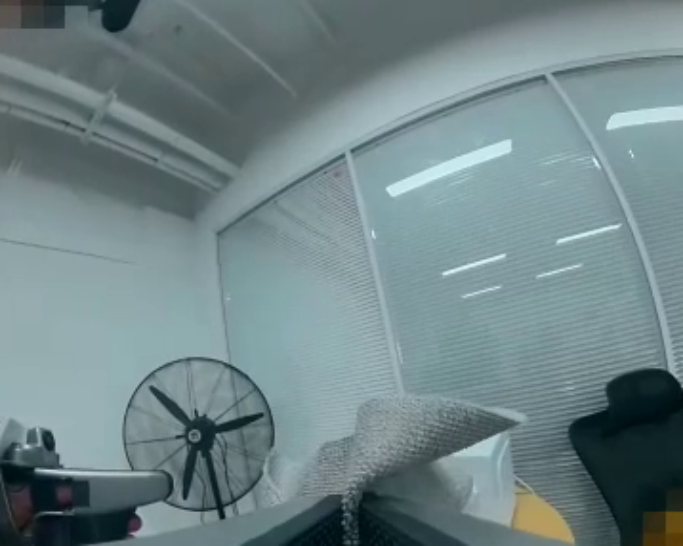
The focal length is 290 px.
Along the viewing direction, how far away is point x=294, y=195?
Answer:
Point x=294, y=195 sits about 1.75 m away.
How much depth separates point x=533, y=317 from point x=205, y=401?
Answer:
0.30 m behind.
Tell me the distance from the camera to point x=218, y=415.
Answer:
Roughly 1.26 m from the viewpoint.
